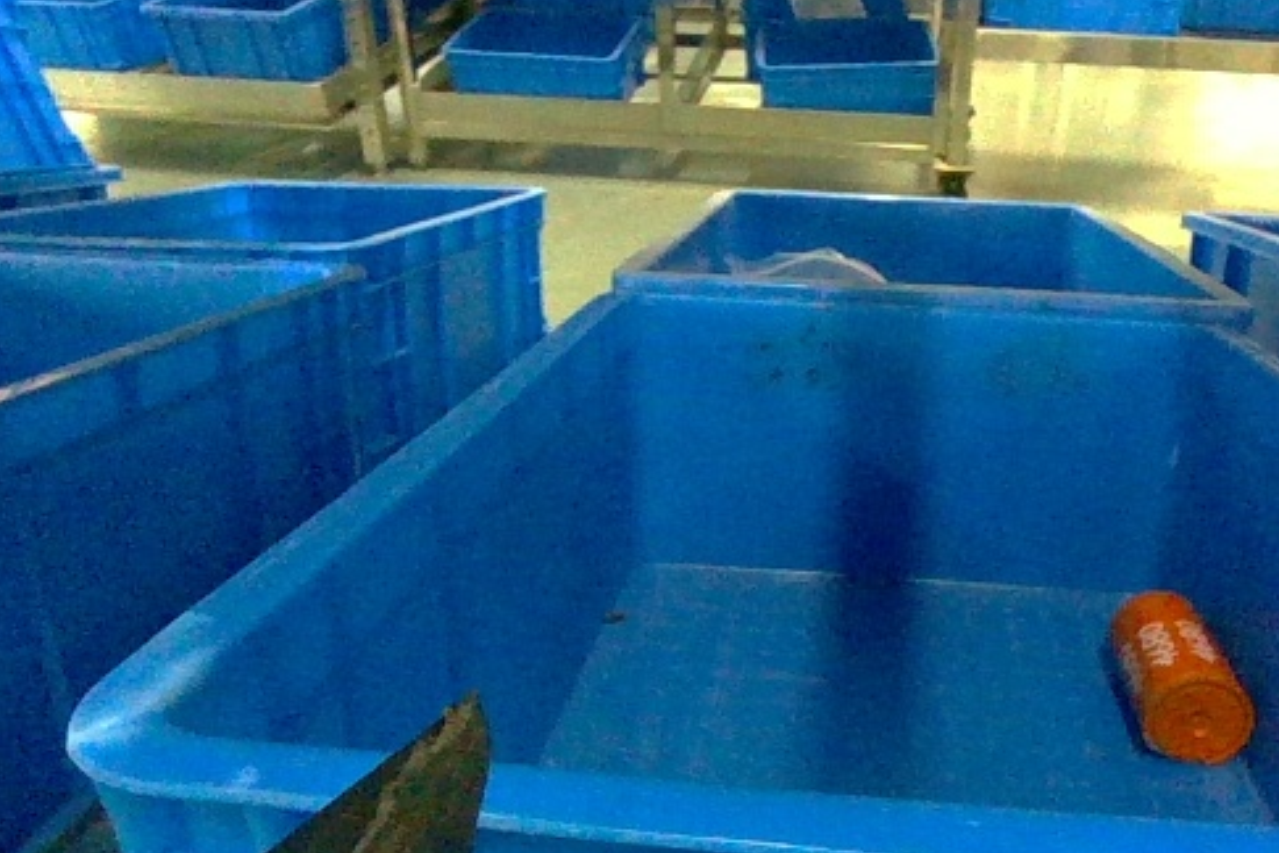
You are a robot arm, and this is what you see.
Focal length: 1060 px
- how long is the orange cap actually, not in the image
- My estimate is 8.9 centimetres.
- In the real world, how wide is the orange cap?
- I'd say 4.5 centimetres.
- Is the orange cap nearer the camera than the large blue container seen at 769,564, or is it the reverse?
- Going with the orange cap.
